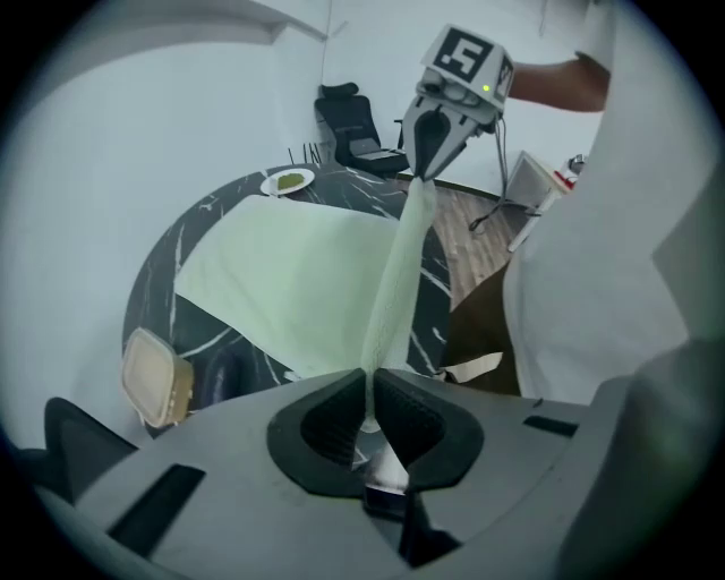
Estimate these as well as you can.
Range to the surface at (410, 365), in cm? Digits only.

20.7

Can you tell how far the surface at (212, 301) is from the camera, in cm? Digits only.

23.9

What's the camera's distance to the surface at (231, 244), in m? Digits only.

0.305

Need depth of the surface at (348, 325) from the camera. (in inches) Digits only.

9.0

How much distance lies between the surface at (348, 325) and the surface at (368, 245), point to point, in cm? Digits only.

15.1

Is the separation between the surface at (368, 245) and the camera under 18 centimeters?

No.

